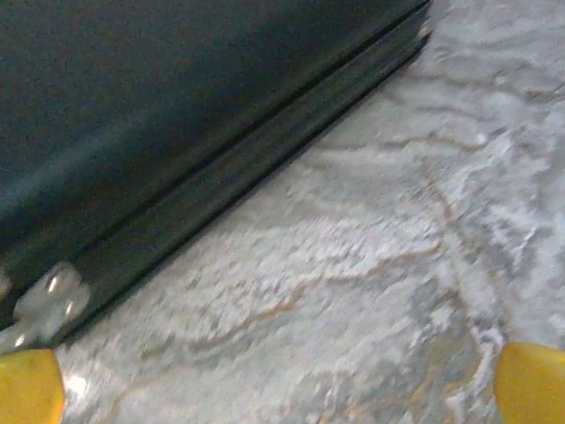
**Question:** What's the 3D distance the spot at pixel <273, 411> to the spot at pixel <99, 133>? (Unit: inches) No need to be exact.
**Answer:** about 4 in

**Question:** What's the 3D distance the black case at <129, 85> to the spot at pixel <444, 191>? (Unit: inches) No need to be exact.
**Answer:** about 5 in

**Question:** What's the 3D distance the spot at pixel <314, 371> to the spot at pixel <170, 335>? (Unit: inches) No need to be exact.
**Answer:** about 2 in

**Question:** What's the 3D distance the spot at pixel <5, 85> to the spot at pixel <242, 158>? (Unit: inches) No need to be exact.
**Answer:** about 2 in

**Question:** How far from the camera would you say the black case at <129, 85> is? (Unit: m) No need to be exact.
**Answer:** about 0.11 m

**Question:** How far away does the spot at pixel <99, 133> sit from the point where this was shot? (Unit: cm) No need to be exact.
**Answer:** about 10 cm

